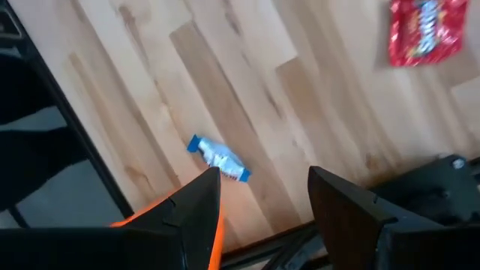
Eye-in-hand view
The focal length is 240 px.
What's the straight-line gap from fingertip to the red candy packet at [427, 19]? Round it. Roughly 0.27 metres.
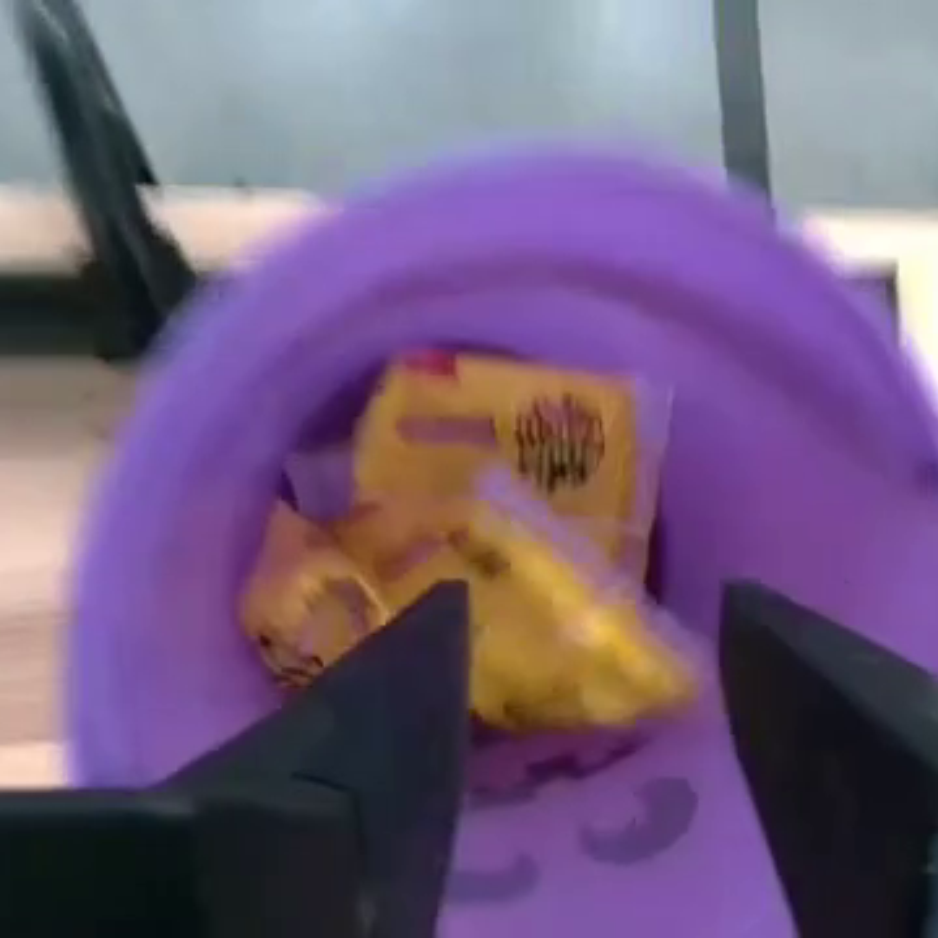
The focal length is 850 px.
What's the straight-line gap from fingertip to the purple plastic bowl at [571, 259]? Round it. Roughly 0.08 metres.
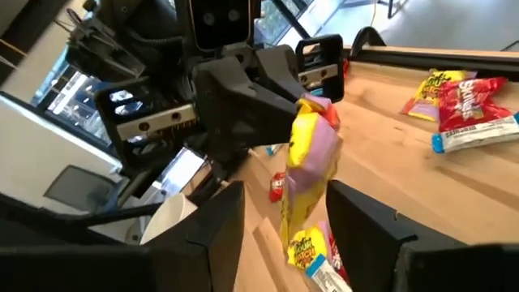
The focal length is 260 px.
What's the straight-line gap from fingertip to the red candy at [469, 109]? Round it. Roughly 0.32 metres.
